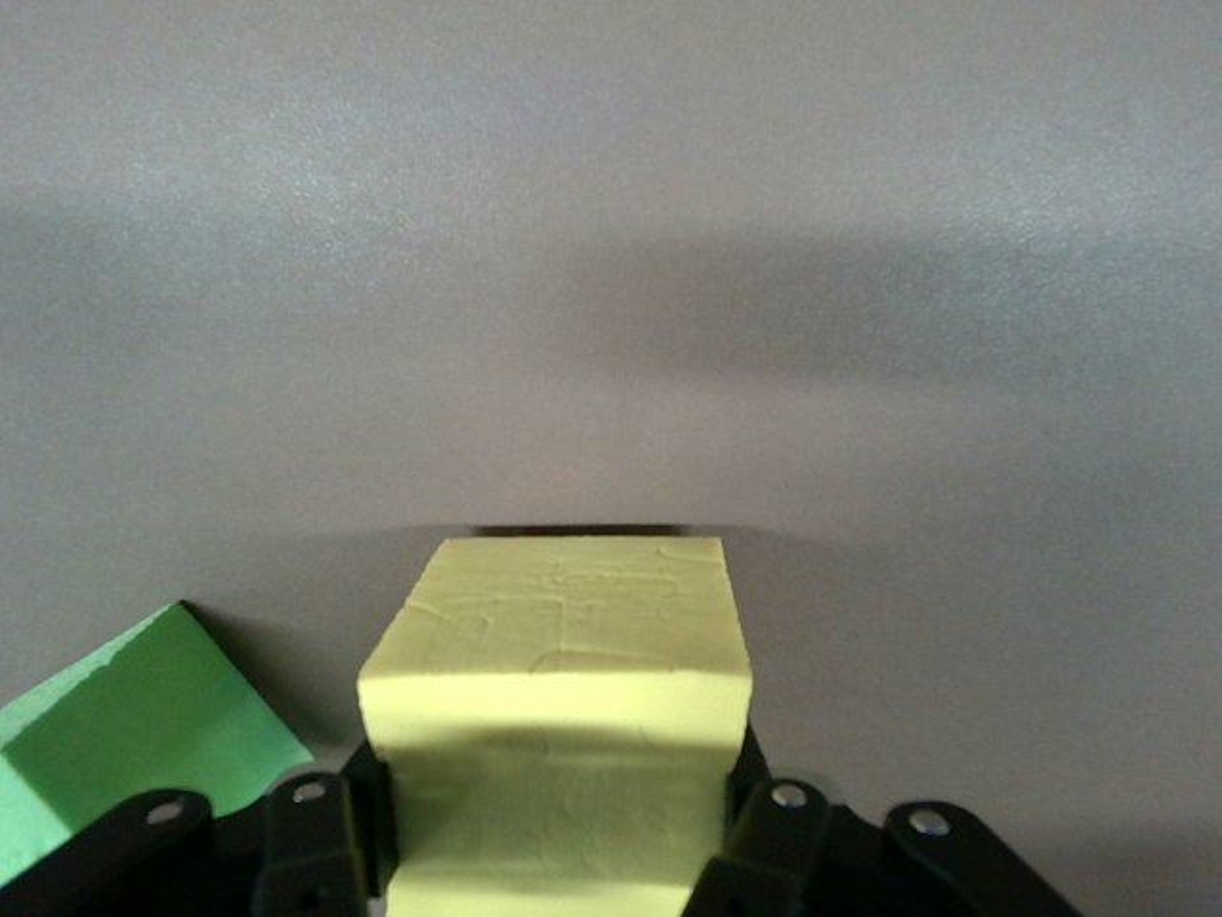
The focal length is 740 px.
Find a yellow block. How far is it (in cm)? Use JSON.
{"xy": [554, 688], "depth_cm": 11.5}
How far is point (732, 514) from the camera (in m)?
0.183
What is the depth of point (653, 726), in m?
0.116
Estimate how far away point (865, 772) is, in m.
0.204
